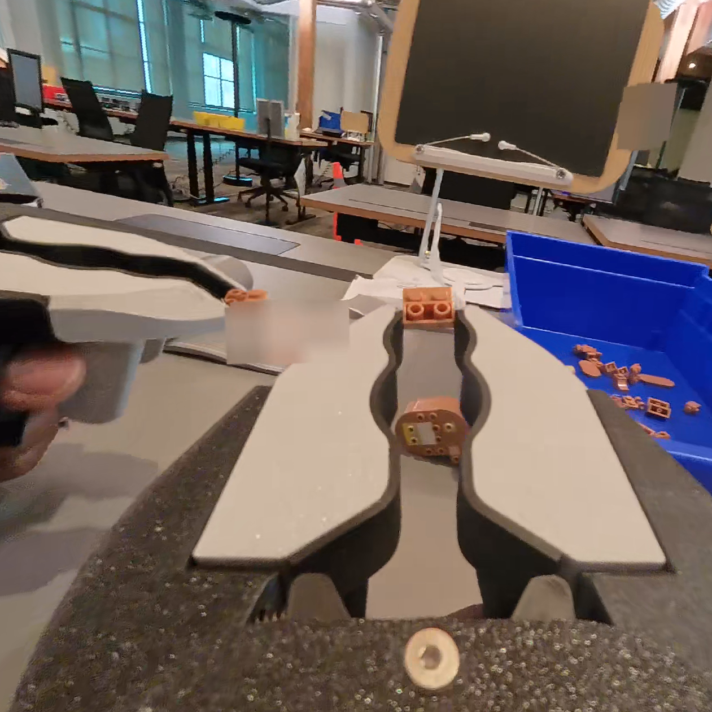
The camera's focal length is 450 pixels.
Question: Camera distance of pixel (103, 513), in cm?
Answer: ~23.8 cm

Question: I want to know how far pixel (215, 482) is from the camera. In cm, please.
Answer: ~7.9 cm

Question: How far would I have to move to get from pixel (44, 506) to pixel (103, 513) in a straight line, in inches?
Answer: ~1.1 in

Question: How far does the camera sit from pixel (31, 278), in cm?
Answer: ~16.6 cm

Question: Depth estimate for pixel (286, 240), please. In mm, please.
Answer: ~736 mm

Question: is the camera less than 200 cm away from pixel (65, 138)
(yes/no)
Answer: no

